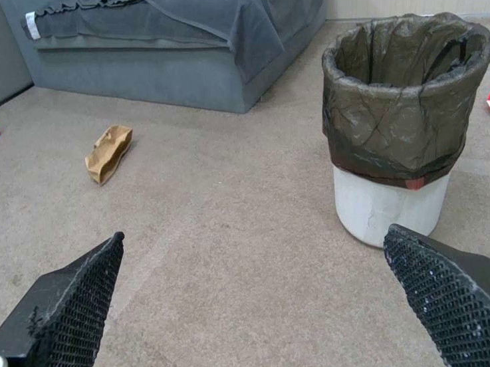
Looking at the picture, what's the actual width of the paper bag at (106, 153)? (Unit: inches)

It measures about 3.7 inches.

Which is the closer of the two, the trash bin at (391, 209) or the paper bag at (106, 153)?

Going with the trash bin.

